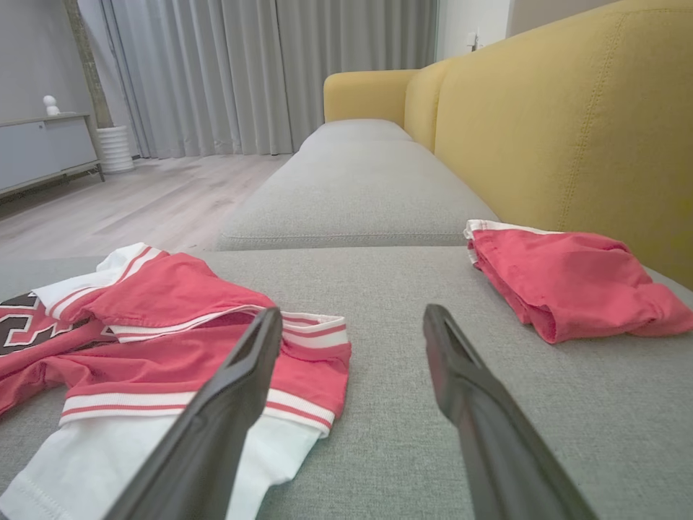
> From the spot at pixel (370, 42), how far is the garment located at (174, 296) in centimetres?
~360.8 cm
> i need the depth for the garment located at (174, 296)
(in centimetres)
~27.8 cm
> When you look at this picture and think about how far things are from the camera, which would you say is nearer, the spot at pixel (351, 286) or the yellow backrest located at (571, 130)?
The spot at pixel (351, 286)
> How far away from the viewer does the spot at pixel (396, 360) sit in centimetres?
~24.9 cm
